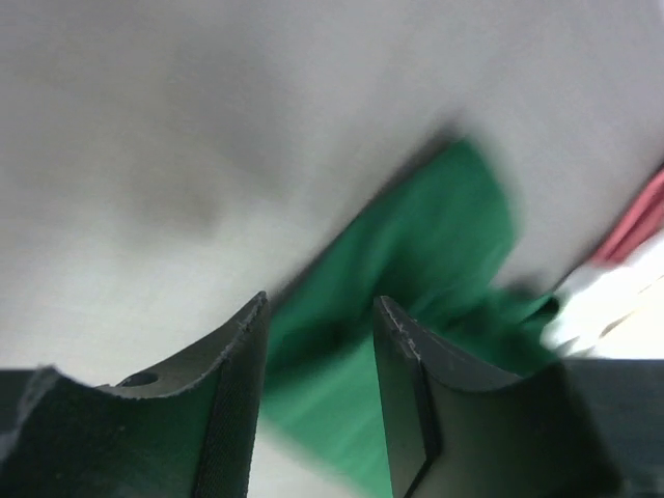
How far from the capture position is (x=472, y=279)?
0.238 m

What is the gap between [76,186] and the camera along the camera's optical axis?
0.132 m

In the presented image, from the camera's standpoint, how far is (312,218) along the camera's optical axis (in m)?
0.182

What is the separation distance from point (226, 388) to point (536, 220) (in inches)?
9.70

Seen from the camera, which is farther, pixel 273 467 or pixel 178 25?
pixel 273 467

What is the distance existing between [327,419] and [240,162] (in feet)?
0.497

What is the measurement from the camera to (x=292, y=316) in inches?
7.57

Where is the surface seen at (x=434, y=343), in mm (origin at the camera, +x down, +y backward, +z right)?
(22, -96, 24)

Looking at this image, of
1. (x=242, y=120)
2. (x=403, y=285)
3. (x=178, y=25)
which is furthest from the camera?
(x=403, y=285)

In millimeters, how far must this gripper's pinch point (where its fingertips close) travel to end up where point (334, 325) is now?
55

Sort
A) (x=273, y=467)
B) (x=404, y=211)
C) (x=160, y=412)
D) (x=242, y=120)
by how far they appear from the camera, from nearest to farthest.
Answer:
(x=160, y=412) < (x=242, y=120) < (x=404, y=211) < (x=273, y=467)

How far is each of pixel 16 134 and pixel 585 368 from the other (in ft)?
0.487

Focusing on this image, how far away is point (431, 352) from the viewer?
0.090m

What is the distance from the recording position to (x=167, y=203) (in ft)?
0.487

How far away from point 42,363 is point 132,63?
4.60 inches

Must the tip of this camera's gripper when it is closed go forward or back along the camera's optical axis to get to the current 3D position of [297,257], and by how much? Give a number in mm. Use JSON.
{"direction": "forward", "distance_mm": 39}

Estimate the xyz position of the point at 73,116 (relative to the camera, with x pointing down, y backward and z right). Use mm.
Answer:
(-41, -122, -79)

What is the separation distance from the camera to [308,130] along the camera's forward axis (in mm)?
161

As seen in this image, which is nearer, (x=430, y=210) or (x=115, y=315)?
(x=115, y=315)

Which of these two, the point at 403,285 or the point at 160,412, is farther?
the point at 403,285

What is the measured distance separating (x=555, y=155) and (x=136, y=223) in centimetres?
23.2

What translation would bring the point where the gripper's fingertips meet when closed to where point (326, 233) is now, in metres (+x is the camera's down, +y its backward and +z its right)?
(-0.026, -0.040, 0.000)

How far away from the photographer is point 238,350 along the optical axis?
0.310ft

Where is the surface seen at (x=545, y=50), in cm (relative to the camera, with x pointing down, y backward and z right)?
(-10.0, -20.0, 10.5)

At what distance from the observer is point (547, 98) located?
0.712 feet

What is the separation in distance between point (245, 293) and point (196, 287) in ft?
0.073

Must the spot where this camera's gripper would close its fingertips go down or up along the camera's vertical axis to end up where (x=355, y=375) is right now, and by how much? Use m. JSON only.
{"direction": "down", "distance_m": 0.048}
